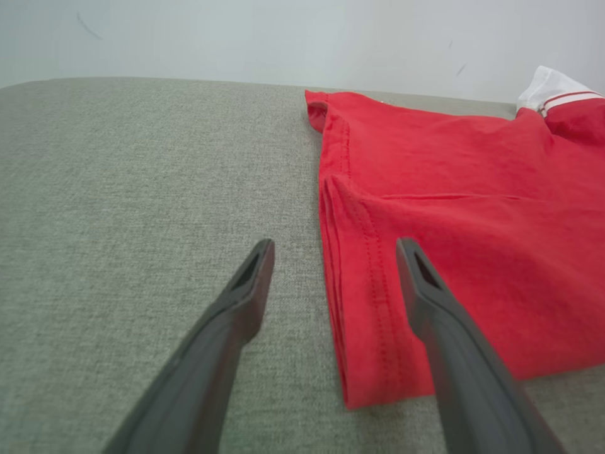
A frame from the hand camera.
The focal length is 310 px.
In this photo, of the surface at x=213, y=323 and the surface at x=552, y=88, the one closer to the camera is the surface at x=213, y=323.
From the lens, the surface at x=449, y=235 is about 0.133 m away.
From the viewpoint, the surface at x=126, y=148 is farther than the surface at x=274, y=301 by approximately 0.071 m.
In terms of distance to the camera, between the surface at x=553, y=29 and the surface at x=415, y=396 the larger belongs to the surface at x=553, y=29.
